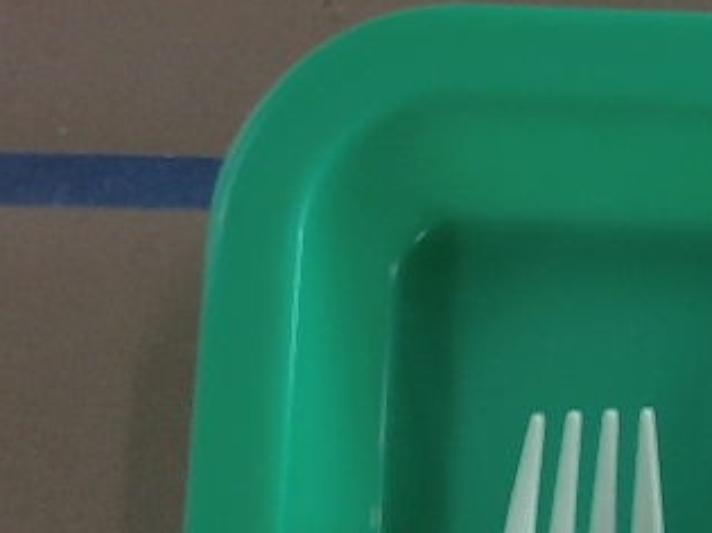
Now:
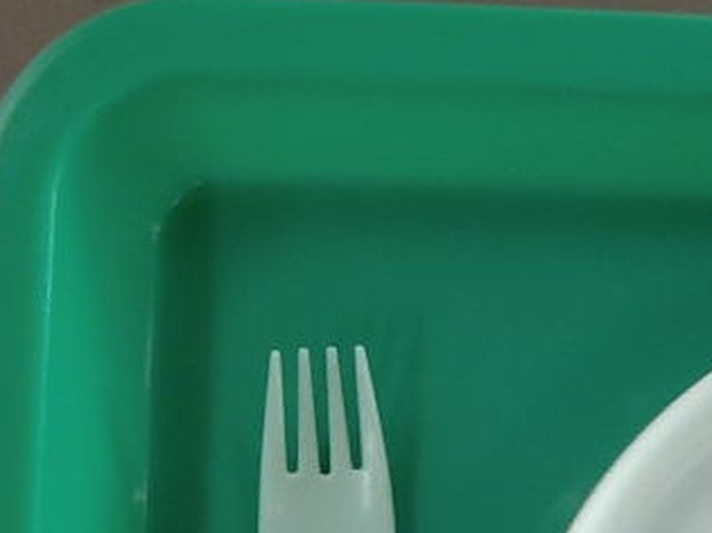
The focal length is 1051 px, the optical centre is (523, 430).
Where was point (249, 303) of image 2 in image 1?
[493, 353]
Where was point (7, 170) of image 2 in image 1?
[250, 200]
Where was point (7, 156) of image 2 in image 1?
[250, 185]
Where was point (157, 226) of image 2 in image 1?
[393, 265]
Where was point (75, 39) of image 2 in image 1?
[329, 52]
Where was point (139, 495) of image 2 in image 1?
out of view
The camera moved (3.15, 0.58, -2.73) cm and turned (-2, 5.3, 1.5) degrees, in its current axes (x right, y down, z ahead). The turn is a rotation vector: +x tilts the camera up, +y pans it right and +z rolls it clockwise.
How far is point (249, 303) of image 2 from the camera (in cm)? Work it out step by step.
In image 1: (493, 353)
Lens distortion: small
With the camera's turn undone = (493, 353) rotated by (2, -5.3, -1.5) degrees = (392, 317)
Disparity in x = 392 - 249 = 143 px
Pixels from centre = 392 - 523 = -131 px
Depth = (focal length × move right - pixels from centre × move ahead) / disparity = (1051 × 3.15 - (-131) × (-2.73)) / 143 = (3310.65 - 357.63) / 143 = 2953.02 / 143 = 20.7 cm
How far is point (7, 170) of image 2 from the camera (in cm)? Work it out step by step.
In image 1: (250, 200)
Lens distortion: small
With the camera's turn undone = (250, 200) rotated by (2, -5.3, -1.5) degrees = (134, 163)
Disparity in x = 134 - 7 = 127 px
Pixels from centre = 134 - 523 = -389 px
Depth = (focal length × move right - pixels from centre × move ahead) / disparity = (1051 × 3.15 - (-389) × (-2.73)) / 127 = (3310.65 - 1061.97) / 127 = 2248.68 / 127 = 17.7 cm
